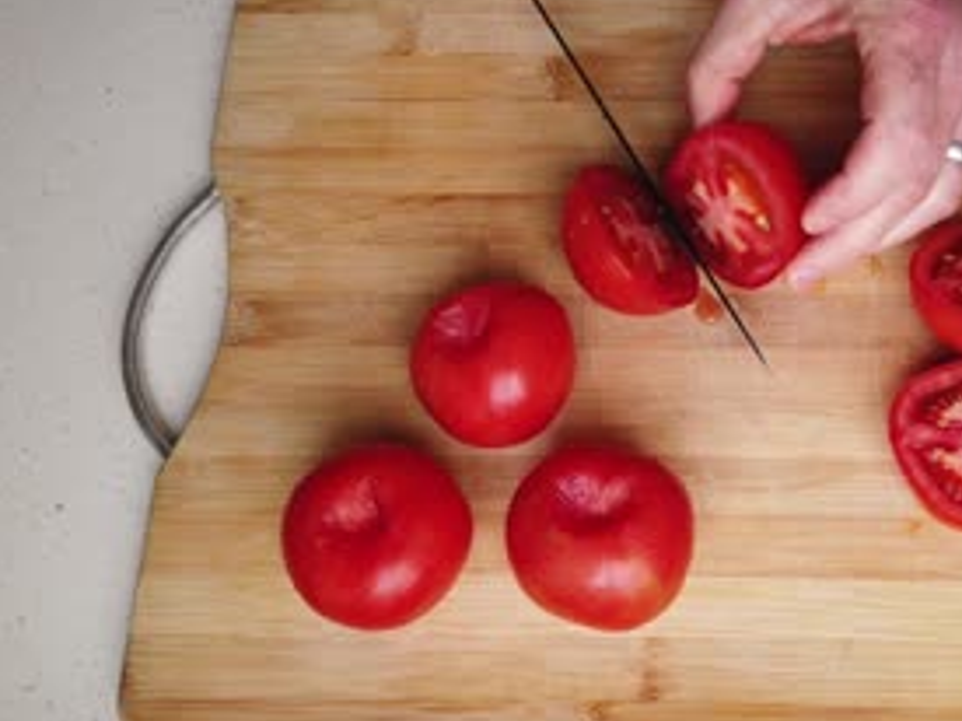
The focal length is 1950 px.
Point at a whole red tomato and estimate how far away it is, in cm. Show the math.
Location: (376, 537)
Endpoints: (292, 582), (460, 491)
Size in pixels = √((460 - 292)² + (582 - 491)²) = 191 px
Physical size ≈ 6.9 cm
Depth = focal length × physical size / size in pixels = 1950 × 6.9 / 191 = 70.4 cm
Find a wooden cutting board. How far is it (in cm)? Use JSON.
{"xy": [760, 460], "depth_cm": 74.1}
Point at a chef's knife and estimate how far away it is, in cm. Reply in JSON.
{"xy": [673, 225], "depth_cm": 75.8}
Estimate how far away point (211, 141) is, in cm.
81.3
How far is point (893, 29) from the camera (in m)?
0.717
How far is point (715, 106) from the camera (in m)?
0.757
